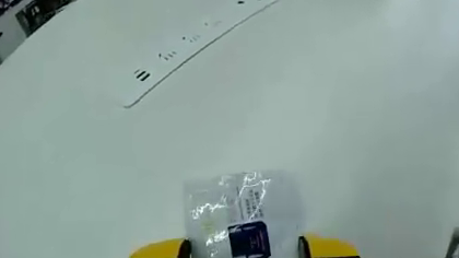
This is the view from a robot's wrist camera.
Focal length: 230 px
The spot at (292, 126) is 0.000 m above the work surface.
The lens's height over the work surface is 0.164 m.
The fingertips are 0.032 m off the work surface.
